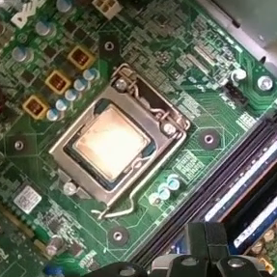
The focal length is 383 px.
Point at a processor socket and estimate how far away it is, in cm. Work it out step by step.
Pixel: (120, 141)
Edges: (77, 185), (159, 94)
Size in pixels = √((159 - 77)² + (185 - 94)²) = 122 px
Real size ≈ 6.7 cm
Depth = focal length · real size / size in pixels = 383 · 6.7 / 122 = 21.0 cm
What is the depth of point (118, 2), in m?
0.206
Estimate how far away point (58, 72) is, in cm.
20.3
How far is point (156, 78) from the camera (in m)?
0.210
